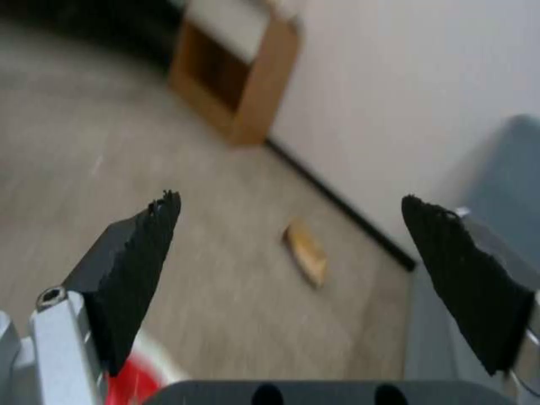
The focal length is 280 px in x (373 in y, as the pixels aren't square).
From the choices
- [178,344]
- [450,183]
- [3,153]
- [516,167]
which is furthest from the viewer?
[450,183]

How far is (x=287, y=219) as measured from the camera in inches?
37.09

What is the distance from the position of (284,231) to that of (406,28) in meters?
0.834

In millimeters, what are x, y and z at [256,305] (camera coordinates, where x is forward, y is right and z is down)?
(587, -32, 167)

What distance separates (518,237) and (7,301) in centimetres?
125.1

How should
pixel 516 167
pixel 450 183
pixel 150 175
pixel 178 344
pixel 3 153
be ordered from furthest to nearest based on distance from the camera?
1. pixel 450 183
2. pixel 516 167
3. pixel 150 175
4. pixel 3 153
5. pixel 178 344

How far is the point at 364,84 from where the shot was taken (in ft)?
3.923

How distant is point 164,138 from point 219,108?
31.3 centimetres

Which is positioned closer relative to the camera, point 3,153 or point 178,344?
point 178,344

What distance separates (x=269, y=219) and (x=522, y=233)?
2.632ft

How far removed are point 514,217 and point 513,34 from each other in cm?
48.9

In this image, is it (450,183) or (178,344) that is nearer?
(178,344)

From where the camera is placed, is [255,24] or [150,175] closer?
[150,175]

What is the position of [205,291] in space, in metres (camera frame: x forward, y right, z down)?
(0.545, -0.132, 0.133)

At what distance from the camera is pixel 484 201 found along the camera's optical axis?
923 mm

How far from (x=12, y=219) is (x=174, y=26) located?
42.21 inches

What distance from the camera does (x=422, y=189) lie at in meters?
1.139

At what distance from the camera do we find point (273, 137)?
140.9cm

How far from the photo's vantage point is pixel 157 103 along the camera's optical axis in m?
1.101

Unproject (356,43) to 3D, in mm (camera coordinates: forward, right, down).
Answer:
(1193, 369, -520)

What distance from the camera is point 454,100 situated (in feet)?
3.474

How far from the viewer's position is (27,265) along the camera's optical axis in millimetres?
411

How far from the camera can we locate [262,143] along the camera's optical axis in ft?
4.554
